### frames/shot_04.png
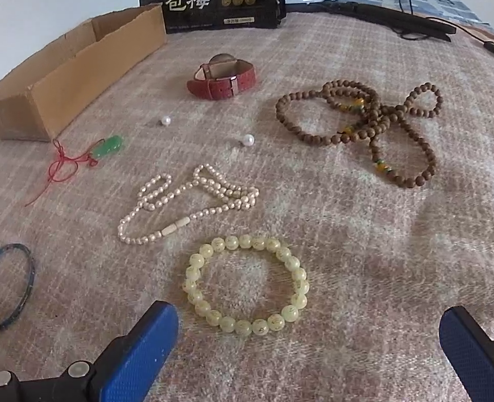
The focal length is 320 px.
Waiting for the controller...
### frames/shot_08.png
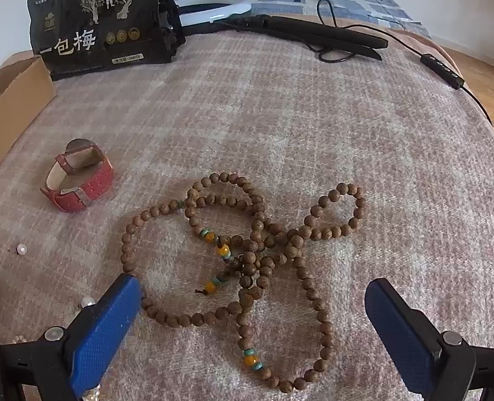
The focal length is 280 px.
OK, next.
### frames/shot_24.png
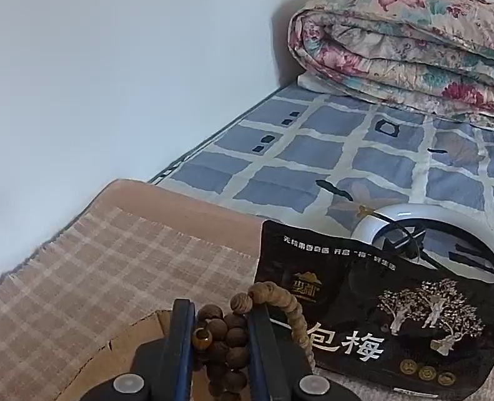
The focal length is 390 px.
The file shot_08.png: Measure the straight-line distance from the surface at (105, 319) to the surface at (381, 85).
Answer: 306 mm
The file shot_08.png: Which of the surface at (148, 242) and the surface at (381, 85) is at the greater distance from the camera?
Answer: the surface at (381, 85)
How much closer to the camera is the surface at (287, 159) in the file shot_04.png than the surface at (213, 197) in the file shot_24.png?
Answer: 425 mm
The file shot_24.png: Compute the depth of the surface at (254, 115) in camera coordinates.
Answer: 933 mm
